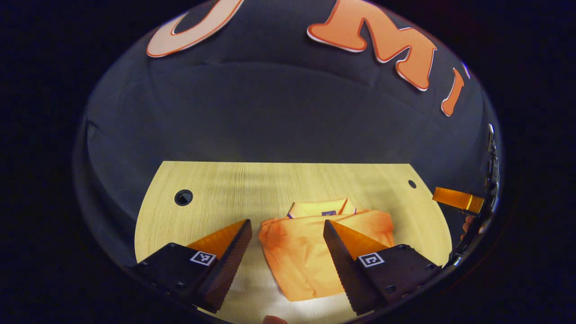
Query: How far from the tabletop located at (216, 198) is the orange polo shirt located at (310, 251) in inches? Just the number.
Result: 11
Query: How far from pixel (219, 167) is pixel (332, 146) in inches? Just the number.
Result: 14
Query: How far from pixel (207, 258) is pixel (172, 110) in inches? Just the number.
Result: 14
